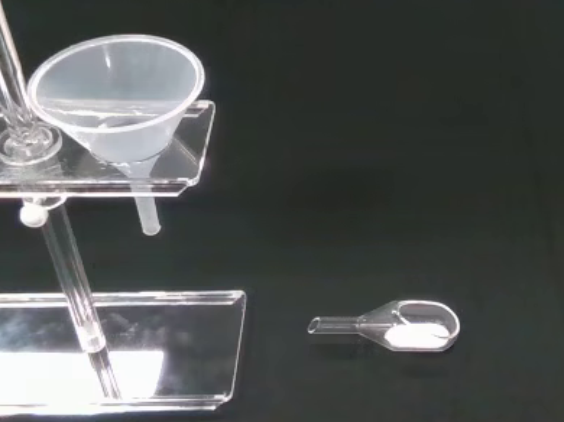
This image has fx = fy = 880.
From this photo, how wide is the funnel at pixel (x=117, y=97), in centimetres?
7.4 cm

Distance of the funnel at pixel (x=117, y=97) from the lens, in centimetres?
49.2 cm

